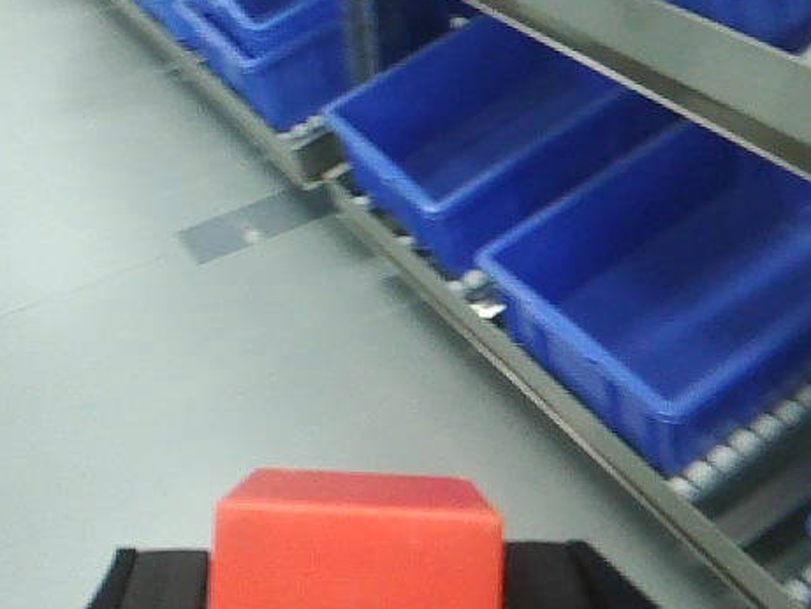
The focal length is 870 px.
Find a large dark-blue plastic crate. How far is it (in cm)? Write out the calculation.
Position in the image: (699, 278)
Endpoints: (622, 160), (786, 391)
Size in the image = √((786 - 622)² + (391 - 160)²) = 283 px
Physical size ≈ 38.0 cm
Depth = focal length × physical size / size in the image = 870 × 38.0 / 283 = 116.8 cm
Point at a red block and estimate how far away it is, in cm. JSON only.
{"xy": [356, 583], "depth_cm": 10.5}
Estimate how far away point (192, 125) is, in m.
2.17
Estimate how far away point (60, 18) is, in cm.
271.1
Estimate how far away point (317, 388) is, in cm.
153.6
